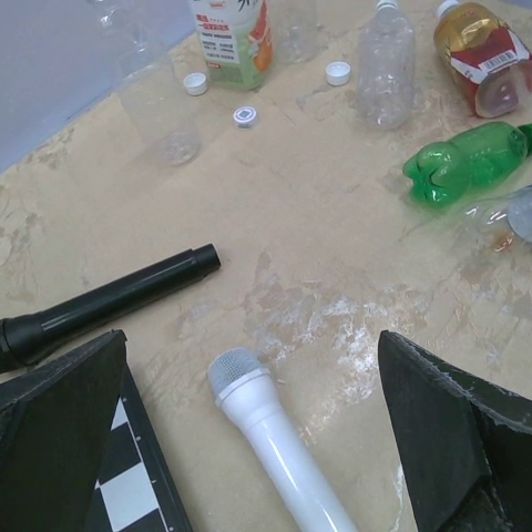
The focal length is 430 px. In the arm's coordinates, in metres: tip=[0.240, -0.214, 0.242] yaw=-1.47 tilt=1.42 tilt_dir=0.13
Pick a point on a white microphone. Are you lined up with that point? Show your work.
White microphone: pixel (241, 382)
Spot straight below the gripper: (300, 450)
Error right in the picture ≈ -0.042 m
Error up in the picture ≈ 0.045 m
Picture right, in the arm's axes = (cos(yaw), sin(yaw)) = (cos(-1.47), sin(-1.47)) = (0.101, -0.995)
Picture up, in the arm's axes = (-sin(yaw), cos(yaw)) = (0.995, 0.101)
Move = error right × picture right + error up × picture up = -0.042 × (0.101, -0.995) + 0.045 × (0.995, 0.101) = (0.041, 0.046) m
Target = tip + move = (0.240, -0.214) + (0.041, 0.046) = (0.281, -0.168) m
Length of the move = √(0.041² + 0.046²) = 0.062 m
Lined up (within 0.02 m)? 0.062 ≥ 0.02, so no
